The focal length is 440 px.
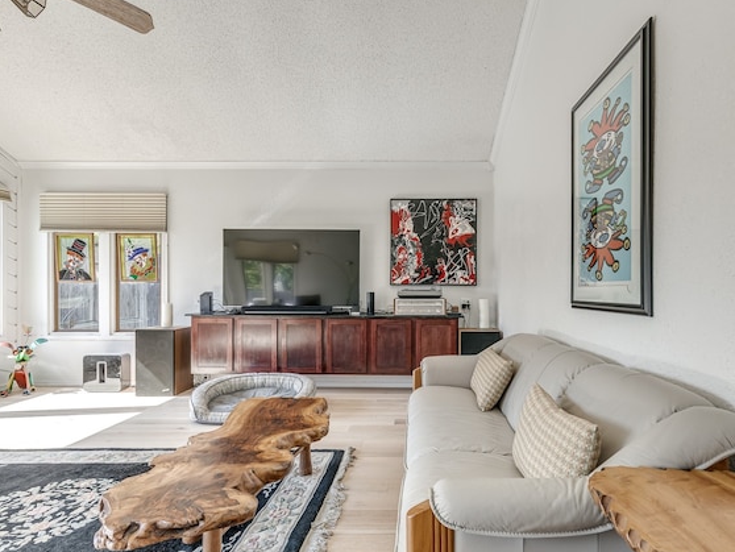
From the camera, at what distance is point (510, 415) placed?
2271 millimetres

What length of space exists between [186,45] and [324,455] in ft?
10.8

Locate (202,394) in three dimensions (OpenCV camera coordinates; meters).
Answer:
(-1.36, 0.98, 3.52)

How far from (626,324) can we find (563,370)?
0.34 meters

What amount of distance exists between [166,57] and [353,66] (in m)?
1.54

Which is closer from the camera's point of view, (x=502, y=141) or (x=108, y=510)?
(x=108, y=510)

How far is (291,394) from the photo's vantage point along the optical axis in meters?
3.74

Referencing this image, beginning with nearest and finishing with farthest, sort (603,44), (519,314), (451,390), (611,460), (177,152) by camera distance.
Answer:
1. (611,460)
2. (603,44)
3. (451,390)
4. (519,314)
5. (177,152)

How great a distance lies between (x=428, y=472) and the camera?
159 centimetres

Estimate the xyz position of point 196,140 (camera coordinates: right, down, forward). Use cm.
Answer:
(-179, -142, 456)

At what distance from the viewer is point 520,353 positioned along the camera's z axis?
2.61 m

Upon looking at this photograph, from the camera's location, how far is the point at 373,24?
332cm

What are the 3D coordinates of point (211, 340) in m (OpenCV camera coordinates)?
(-1.64, 0.68, 4.50)

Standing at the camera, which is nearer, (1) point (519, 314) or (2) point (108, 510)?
(2) point (108, 510)

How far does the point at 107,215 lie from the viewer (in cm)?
485

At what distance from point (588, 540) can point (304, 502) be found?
4.77 feet

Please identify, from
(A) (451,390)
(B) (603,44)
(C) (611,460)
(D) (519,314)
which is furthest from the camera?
(D) (519,314)

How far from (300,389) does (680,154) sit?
3036 mm

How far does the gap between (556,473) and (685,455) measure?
343mm

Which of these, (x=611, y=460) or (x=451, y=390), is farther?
(x=451, y=390)

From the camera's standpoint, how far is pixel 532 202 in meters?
3.35

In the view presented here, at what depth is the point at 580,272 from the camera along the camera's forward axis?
2.40 m

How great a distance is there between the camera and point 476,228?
191 inches
